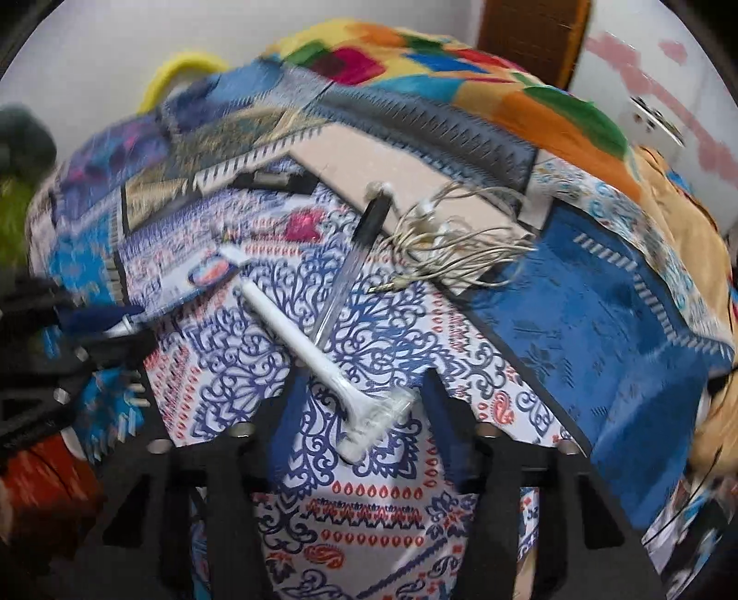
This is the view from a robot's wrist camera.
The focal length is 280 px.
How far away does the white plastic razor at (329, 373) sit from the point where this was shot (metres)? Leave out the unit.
0.121
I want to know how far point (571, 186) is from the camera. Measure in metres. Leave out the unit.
0.193
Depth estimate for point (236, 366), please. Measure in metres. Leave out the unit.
0.131
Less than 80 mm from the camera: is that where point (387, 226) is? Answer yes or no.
No.
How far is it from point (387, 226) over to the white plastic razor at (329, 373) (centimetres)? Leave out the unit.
10.1
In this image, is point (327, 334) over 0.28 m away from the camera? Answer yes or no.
No.
